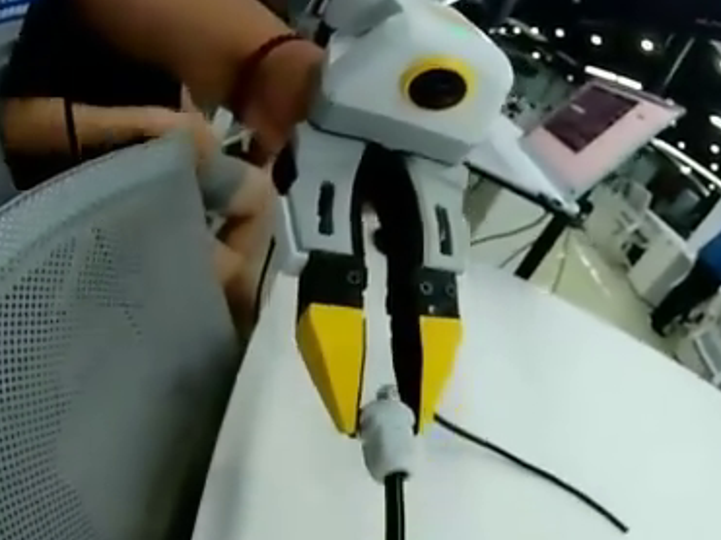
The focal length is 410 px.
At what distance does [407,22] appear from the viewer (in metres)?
0.127

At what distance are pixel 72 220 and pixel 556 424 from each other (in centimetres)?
46.2

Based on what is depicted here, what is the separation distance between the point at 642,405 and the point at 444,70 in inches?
23.83

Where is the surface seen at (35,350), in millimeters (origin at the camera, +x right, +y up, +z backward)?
(-153, -27, -147)

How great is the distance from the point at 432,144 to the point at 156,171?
0.162m

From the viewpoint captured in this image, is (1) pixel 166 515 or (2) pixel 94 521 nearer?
(2) pixel 94 521

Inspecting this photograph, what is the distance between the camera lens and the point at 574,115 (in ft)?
2.186

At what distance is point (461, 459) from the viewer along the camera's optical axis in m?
0.308

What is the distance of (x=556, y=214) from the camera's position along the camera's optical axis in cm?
55.0

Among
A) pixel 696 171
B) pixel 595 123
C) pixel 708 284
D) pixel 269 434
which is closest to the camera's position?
pixel 269 434

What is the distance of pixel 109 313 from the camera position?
199 millimetres

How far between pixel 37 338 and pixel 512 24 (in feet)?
20.928

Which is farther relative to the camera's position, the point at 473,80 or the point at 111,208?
the point at 111,208

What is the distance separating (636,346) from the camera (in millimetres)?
659

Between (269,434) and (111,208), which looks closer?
(111,208)

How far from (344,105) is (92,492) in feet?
0.733

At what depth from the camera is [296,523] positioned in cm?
22.1

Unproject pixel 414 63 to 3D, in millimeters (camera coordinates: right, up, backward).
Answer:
(18, 76, -135)

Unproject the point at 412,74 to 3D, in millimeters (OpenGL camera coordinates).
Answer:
(18, 73, -139)

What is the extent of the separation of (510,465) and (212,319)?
0.934ft

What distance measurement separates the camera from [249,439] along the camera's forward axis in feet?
0.848

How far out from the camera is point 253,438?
0.261 m

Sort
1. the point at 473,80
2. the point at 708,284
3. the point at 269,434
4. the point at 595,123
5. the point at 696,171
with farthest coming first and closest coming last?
the point at 696,171, the point at 708,284, the point at 595,123, the point at 269,434, the point at 473,80
